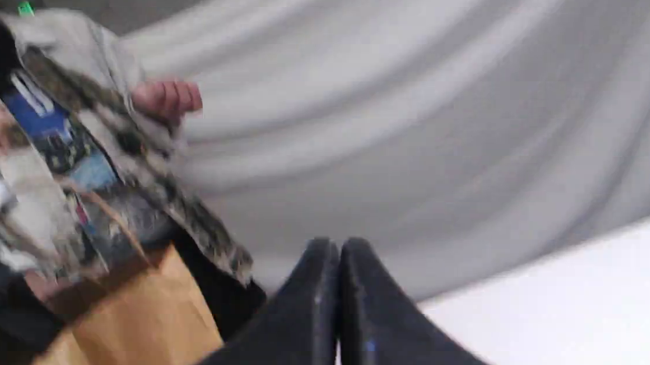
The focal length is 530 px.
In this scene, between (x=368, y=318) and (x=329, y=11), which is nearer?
(x=368, y=318)

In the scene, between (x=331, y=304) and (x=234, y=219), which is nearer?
(x=331, y=304)

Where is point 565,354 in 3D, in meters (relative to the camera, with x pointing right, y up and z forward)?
(0.231, -0.165, 0.517)

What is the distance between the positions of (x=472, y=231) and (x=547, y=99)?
331 millimetres

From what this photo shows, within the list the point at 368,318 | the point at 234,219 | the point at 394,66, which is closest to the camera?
the point at 368,318

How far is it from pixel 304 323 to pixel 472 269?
1.201 metres

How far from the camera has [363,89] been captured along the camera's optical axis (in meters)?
1.083

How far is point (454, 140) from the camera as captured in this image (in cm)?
111.0

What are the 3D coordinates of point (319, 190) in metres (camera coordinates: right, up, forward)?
(-0.012, -0.019, 1.194)

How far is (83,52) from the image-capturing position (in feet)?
2.661

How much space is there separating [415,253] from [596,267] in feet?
2.042

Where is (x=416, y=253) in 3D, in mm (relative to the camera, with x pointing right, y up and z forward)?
(210, -162, 1218)

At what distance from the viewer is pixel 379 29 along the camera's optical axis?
1045 mm

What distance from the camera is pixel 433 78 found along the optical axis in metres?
1.064

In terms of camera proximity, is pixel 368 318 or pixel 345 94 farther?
pixel 345 94

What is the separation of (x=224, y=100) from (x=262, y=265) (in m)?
0.405

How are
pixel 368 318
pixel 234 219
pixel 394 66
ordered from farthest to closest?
1. pixel 234 219
2. pixel 394 66
3. pixel 368 318

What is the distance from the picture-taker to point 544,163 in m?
1.136

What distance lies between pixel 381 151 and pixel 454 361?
107.1 cm

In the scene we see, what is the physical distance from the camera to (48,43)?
0.768 metres

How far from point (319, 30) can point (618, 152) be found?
2.287 ft

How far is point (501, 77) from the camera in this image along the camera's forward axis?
1058mm

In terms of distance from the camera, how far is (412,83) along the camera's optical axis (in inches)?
42.29
